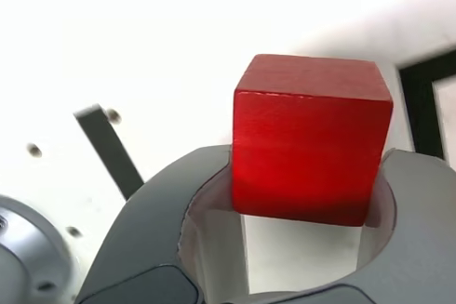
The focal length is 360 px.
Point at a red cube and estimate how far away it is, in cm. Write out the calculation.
Position in the image: (309, 140)
Edge pixels: (233, 131), (384, 146)
Apparent span = √((384 - 233)² + (146 - 131)²) = 152 px
Actual span ≈ 3.9 cm
Depth = focal length × actual span / apparent span = 360 × 3.9 / 152 = 9.2 cm
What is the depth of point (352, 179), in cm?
9.8
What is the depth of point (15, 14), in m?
0.205
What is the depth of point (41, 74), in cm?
21.9
